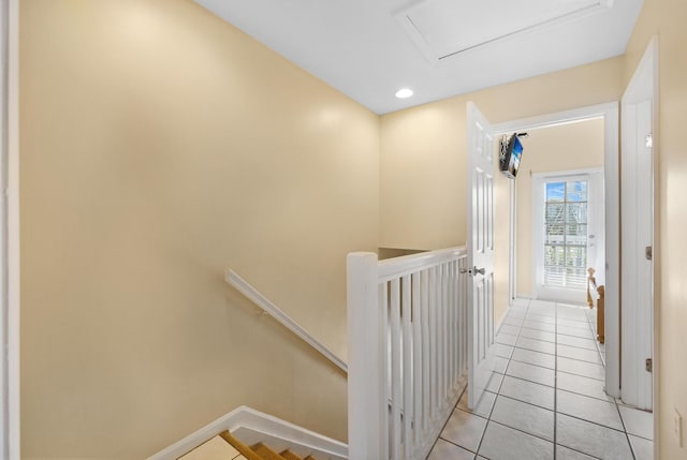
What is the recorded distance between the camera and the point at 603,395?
212 cm

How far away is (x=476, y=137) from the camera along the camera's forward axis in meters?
2.03

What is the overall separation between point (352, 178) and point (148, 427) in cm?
230

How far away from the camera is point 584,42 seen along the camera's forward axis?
1924mm

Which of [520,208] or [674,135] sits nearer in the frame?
[674,135]

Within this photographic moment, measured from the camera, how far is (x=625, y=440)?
1688mm

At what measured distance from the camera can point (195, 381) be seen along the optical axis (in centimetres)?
165

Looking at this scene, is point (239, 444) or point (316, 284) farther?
point (316, 284)

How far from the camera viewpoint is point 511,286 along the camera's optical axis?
473 centimetres

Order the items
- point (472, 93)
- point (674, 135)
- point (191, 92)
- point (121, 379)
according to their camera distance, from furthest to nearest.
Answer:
1. point (472, 93)
2. point (191, 92)
3. point (121, 379)
4. point (674, 135)

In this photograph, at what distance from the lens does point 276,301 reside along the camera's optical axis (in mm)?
2100

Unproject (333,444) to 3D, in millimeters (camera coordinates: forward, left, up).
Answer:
(2098, 73, -1539)

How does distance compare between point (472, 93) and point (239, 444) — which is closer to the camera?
point (239, 444)

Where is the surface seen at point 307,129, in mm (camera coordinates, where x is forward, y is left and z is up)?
(2361, 290, 814)

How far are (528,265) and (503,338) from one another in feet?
7.39

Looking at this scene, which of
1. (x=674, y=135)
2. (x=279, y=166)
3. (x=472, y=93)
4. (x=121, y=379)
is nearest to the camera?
(x=674, y=135)

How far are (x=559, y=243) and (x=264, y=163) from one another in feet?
16.3

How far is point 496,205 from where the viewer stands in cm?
340

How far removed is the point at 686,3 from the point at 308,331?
257 cm

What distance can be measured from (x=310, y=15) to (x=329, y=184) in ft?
3.99

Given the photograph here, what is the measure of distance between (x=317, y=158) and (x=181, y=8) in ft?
4.07

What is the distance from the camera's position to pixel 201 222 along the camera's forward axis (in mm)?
1685

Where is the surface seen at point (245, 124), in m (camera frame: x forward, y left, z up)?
(1.91, 0.64, 0.69)
